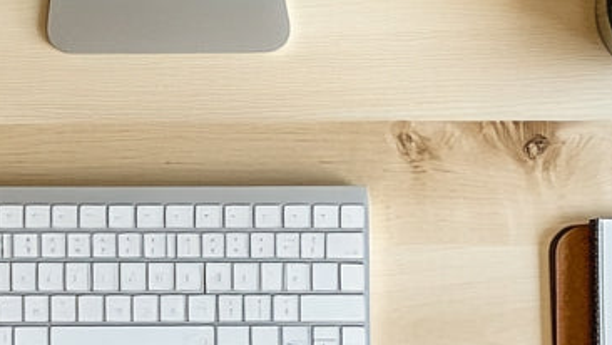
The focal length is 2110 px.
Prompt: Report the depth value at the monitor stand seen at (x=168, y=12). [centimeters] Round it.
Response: 135 centimeters

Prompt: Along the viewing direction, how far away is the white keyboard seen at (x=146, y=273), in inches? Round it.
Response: 52 inches

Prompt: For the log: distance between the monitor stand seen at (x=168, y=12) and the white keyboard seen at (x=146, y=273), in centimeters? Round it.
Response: 17 centimeters

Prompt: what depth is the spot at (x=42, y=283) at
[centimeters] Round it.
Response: 133 centimeters

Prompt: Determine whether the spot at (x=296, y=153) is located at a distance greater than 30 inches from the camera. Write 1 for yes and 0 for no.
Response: 1

